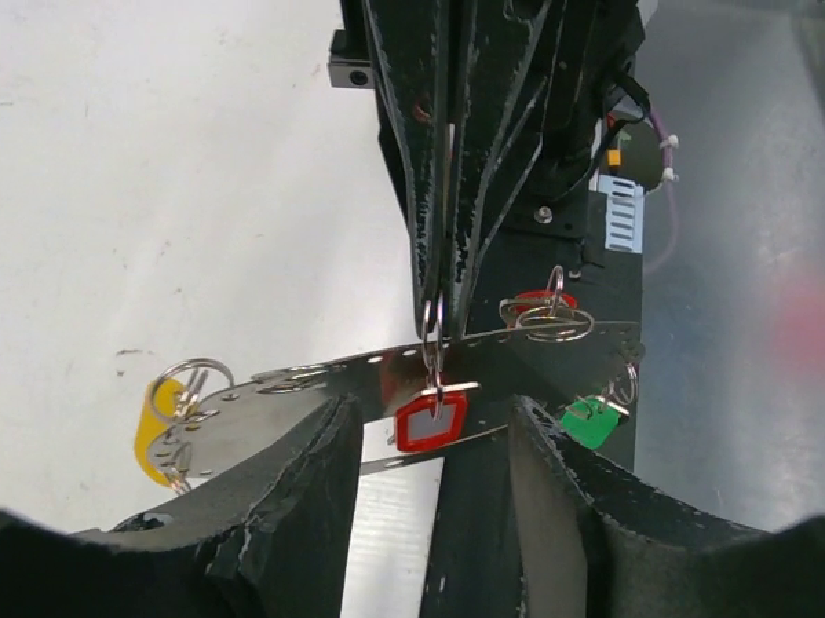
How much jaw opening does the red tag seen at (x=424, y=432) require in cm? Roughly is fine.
Probably around 2 cm.
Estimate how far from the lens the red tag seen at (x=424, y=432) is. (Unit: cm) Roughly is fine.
About 17 cm from the camera.
